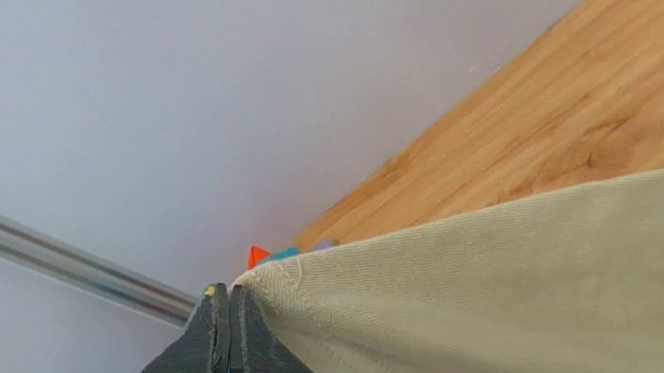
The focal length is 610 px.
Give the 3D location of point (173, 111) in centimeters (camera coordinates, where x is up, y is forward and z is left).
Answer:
(7.2, 57.3, 15.2)

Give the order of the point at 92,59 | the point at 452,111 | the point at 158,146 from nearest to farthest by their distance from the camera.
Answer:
the point at 92,59, the point at 158,146, the point at 452,111

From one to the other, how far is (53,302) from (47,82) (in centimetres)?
25.0

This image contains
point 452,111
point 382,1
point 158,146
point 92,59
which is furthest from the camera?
point 452,111

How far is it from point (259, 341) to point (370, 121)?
554 millimetres

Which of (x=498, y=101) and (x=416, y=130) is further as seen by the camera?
(x=416, y=130)

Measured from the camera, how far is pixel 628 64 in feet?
1.794

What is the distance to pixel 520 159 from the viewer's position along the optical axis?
0.572 metres

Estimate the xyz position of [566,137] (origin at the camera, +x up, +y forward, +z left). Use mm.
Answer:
(40, 553, -194)

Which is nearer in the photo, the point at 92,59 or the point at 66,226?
the point at 92,59

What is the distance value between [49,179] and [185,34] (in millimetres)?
211

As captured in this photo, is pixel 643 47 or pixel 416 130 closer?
pixel 643 47

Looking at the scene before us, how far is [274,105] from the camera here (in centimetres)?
60.0

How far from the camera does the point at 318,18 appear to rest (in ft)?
1.805

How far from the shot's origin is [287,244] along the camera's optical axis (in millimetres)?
740

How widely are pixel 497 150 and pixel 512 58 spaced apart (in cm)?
10.2

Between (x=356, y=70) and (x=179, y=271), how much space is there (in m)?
0.326

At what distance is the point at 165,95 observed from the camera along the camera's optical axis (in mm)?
559

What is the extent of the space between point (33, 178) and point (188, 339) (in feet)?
1.819

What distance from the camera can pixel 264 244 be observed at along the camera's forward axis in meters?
0.731

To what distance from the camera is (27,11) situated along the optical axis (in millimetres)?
470

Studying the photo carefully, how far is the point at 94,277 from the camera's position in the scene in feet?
2.192

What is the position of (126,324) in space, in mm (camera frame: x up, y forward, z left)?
(-163, 684, 243)
